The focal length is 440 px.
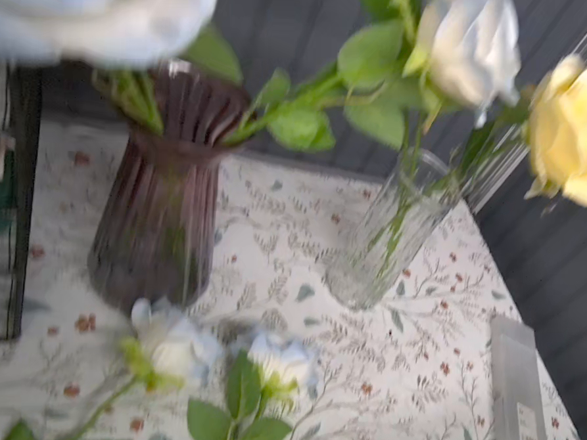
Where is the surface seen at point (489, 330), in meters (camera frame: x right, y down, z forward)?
(0.299, 0.158, 0.621)

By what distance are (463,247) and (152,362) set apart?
0.53m

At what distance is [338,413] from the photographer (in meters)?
0.47

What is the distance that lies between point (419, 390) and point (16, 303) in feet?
1.30

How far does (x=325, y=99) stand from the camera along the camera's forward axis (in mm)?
319

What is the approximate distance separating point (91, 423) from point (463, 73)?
0.38 m

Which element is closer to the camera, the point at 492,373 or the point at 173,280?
the point at 173,280

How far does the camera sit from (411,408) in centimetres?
49.4

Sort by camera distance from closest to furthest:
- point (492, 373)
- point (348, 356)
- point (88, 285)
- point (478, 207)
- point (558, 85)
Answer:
point (558, 85)
point (88, 285)
point (348, 356)
point (492, 373)
point (478, 207)

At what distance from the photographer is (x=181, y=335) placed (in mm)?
408

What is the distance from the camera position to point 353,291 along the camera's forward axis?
1.809 feet

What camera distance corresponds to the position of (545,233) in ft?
2.26

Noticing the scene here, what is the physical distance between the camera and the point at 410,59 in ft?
0.82

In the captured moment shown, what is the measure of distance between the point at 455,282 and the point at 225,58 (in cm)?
52.6

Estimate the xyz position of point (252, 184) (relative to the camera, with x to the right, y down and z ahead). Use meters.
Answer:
(-0.046, -0.041, 0.650)

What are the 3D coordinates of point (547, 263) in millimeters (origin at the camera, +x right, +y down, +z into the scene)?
(433, 66, 678)

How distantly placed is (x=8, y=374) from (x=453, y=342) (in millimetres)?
471

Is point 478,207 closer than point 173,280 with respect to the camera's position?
No

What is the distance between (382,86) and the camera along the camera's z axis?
30.2cm

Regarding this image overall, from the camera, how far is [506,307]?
2.202 ft

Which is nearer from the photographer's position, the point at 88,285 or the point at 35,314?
the point at 35,314

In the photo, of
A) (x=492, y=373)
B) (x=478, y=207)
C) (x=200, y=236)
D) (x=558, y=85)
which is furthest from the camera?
(x=478, y=207)

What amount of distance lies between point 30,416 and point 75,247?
15.8 cm
